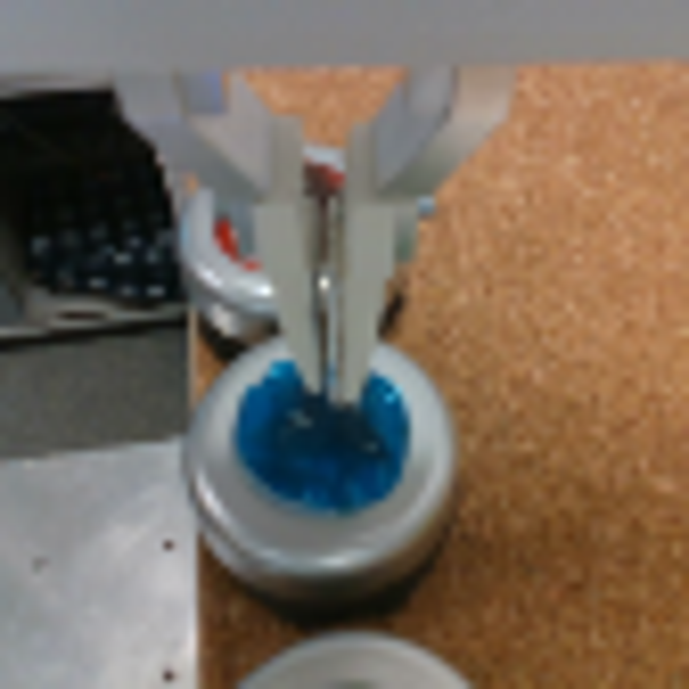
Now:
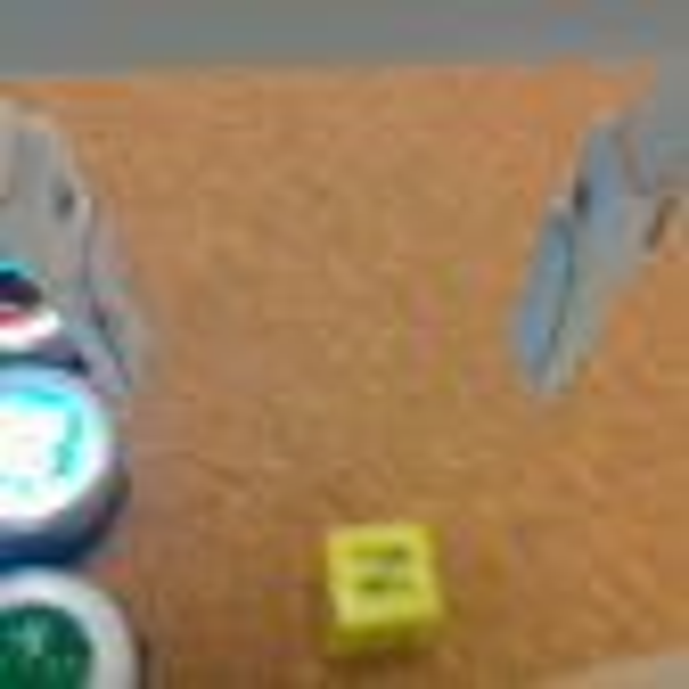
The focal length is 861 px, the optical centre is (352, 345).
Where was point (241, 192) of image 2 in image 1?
[566, 106]
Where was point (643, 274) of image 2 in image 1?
out of view
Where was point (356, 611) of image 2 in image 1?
out of view
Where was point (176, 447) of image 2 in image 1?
[511, 447]
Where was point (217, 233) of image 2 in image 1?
[538, 160]
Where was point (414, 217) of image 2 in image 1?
out of view
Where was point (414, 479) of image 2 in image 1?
out of view
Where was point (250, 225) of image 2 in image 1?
[581, 148]
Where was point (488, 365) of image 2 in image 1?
out of view
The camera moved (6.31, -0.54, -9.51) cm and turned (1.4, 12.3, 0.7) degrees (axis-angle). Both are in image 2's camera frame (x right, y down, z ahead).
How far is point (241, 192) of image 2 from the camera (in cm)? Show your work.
Match in image 1: (566, 106)
Lens distortion: small
Corrected for the turn = (566, 106) rotated by (-1.4, -12.3, -0.7) degrees = (374, 134)
Shift in x = 374 - 241 = 133 px
Pixels from centre = 374 - 352 = 22 px
Depth = (focal length × move right - pixels from centre × move ahead) / shift = (861 × 6.31 - 22 × (-9.51)) / 133 = (5432.91 - (-209.22)) / 133 = 5642.13 / 133 = 42.4 cm
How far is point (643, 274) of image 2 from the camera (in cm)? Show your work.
Match in image 1: out of view, so can't triangulate
Estimated depth ≈ 42.7 cm
